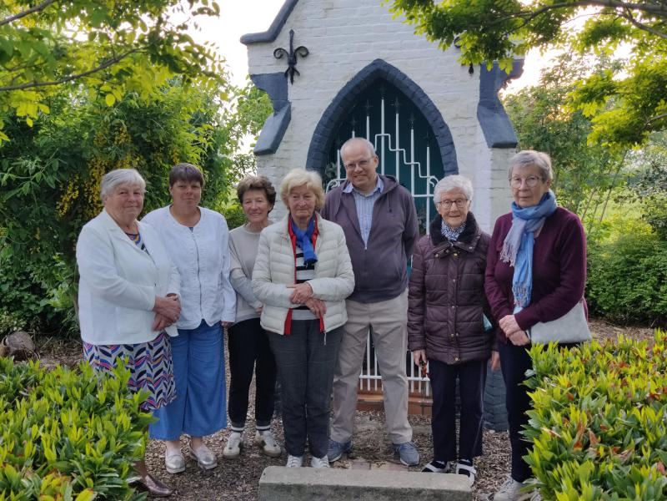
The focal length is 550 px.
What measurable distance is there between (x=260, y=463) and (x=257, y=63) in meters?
3.41

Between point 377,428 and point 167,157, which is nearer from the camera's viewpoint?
point 377,428

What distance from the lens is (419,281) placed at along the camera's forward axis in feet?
11.4

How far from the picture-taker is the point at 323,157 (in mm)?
5105

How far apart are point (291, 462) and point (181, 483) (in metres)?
0.74

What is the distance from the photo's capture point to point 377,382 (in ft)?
17.6

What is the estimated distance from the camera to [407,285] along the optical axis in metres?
4.04

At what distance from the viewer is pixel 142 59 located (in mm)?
2881

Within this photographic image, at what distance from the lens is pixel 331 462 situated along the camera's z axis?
3.97m

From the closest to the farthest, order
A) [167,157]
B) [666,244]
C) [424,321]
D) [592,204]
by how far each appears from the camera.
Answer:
[424,321] → [167,157] → [666,244] → [592,204]

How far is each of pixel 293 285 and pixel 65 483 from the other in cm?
184

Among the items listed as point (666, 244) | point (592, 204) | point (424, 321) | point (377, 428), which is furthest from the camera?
point (592, 204)

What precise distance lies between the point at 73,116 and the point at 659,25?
536cm

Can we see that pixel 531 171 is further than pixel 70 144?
No

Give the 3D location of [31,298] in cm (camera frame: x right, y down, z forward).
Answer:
(-403, 64, 737)

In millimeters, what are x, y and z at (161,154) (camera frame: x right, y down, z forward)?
(-1745, -976, 5602)

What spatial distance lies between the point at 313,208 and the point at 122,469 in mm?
1926

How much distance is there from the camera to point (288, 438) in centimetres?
361

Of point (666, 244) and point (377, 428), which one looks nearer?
point (377, 428)

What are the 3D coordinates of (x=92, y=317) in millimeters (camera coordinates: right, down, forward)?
(-1338, 373, 3074)

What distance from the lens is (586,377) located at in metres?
2.47

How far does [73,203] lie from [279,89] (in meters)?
2.47

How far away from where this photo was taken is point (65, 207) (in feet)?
17.9
